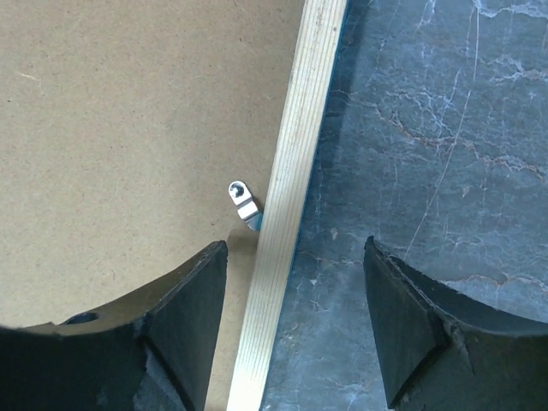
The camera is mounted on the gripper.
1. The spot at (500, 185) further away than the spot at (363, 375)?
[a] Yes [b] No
b
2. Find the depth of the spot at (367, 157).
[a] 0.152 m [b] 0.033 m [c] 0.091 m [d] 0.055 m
a
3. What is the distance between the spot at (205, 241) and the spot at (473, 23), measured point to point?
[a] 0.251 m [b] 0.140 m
b
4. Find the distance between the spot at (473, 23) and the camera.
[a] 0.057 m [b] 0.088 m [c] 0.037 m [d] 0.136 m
d
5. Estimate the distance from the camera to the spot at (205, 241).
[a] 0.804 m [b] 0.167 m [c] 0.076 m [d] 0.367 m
b
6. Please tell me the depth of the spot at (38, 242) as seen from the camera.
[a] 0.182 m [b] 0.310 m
a
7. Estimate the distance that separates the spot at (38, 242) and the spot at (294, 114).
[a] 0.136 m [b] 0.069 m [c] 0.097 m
a
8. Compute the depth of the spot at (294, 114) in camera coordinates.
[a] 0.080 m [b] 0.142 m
b
